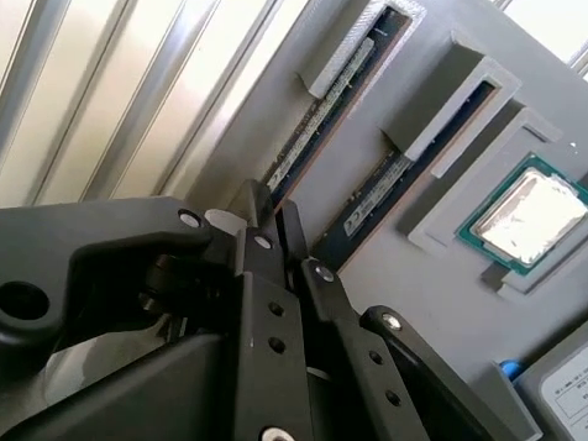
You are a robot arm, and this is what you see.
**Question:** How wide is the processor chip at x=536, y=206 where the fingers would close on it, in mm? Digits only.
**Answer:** 36

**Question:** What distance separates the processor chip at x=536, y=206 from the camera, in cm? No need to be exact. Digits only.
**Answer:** 17

